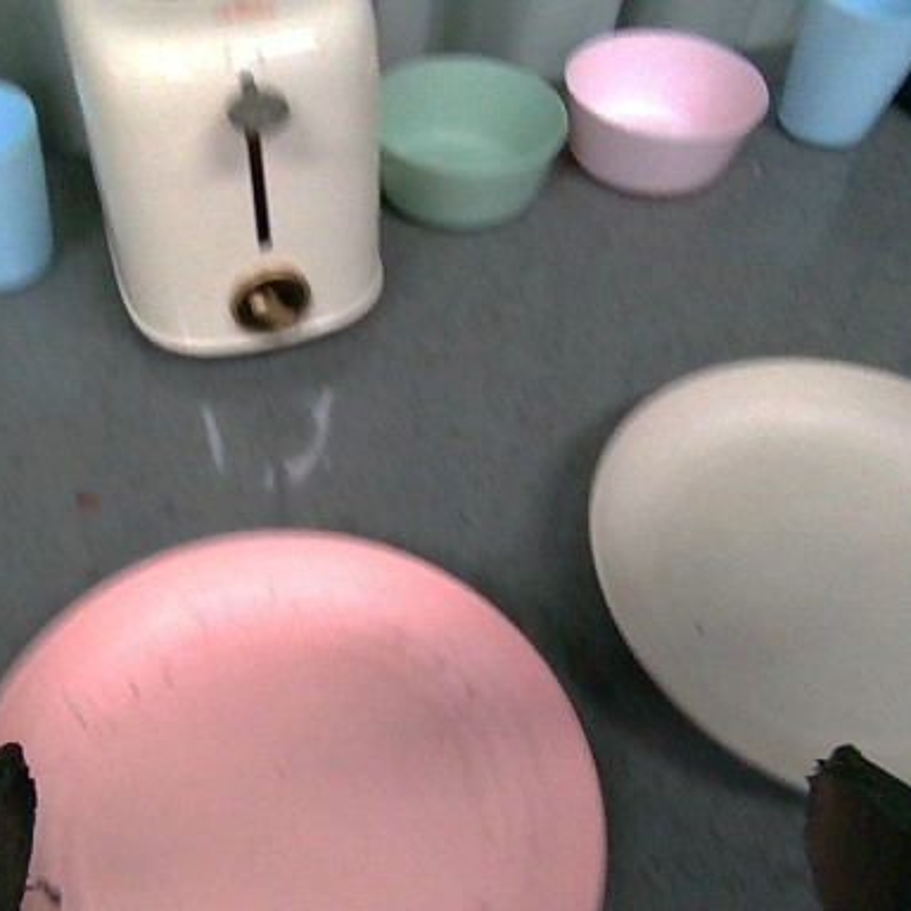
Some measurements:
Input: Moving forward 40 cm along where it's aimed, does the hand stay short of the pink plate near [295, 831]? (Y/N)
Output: N.
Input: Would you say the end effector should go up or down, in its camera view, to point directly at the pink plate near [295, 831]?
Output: Down.
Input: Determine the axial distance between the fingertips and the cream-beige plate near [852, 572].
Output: Approximately 27.6 cm.
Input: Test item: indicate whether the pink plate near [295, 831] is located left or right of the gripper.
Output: Left.
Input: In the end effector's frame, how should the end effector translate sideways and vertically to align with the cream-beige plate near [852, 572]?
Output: Right by 21.7 cm / down by 13.0 cm.
